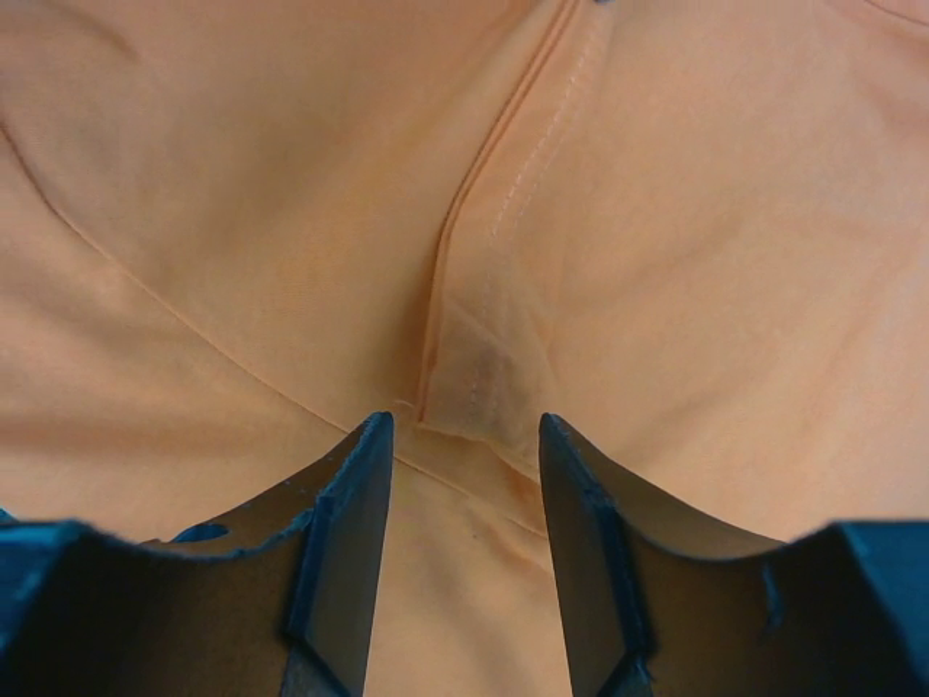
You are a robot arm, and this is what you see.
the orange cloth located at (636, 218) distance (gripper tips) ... 9.6 cm
